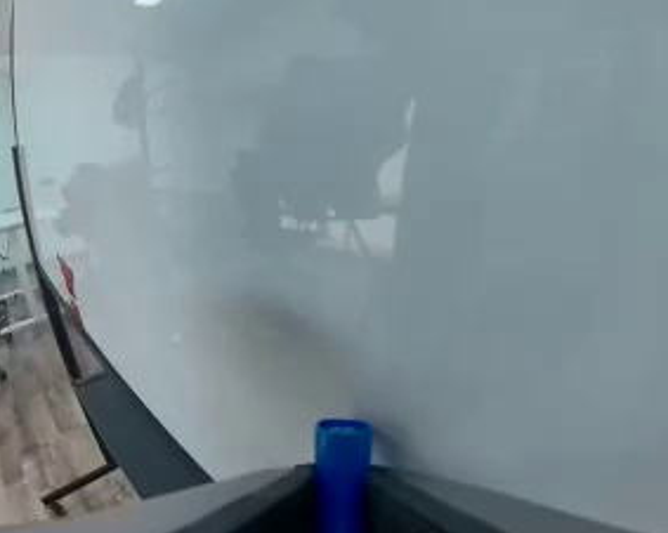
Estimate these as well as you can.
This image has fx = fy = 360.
- Is the spot at pixel (246, 8) more distant from the camera than 6 centimeters?
a) Yes
b) No
- a) Yes
- Which one is more distant from the lens: the spot at pixel (286, 107) or the spot at pixel (508, 114)?
a) the spot at pixel (286, 107)
b) the spot at pixel (508, 114)
- a) the spot at pixel (286, 107)
- how far away is the spot at pixel (444, 272) from the camera in this shot
a) 4.7 centimeters
b) 14.7 centimeters
c) 25.9 centimeters
d) 8.3 centimeters
- d) 8.3 centimeters
- What depth does the camera see the spot at pixel (180, 451) at?
a) 48.9 centimeters
b) 27.3 centimeters
c) 8.5 centimeters
d) 15.2 centimeters
- b) 27.3 centimeters
